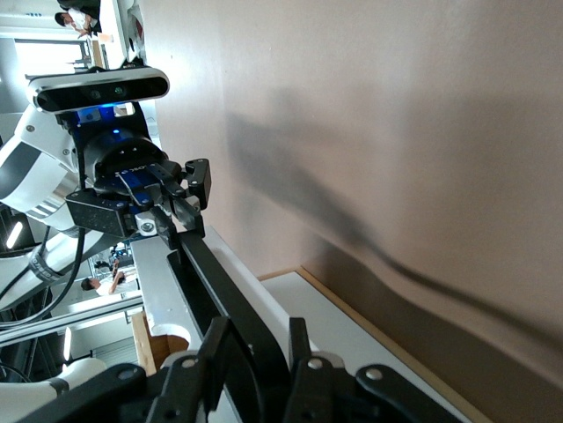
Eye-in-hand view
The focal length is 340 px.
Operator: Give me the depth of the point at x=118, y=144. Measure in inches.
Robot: 11.5 inches.
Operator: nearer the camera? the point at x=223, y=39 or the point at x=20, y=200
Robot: The point at x=20, y=200.
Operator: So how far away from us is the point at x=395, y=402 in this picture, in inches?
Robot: 3.8 inches.
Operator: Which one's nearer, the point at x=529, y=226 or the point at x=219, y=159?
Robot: The point at x=529, y=226.
